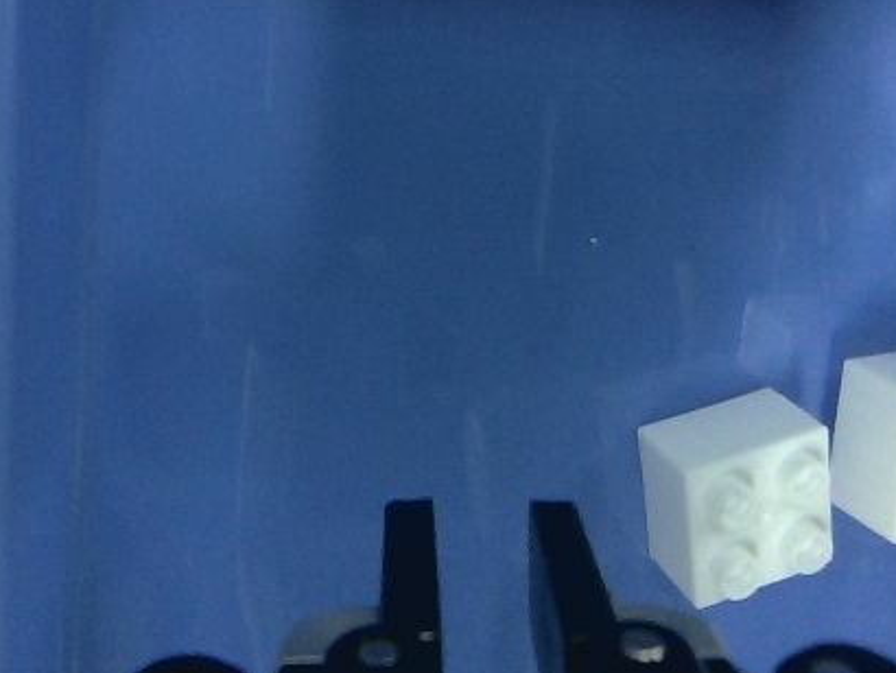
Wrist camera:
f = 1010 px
Q: Width across the white block at (735, 473), please.
A: About 1.5 in.
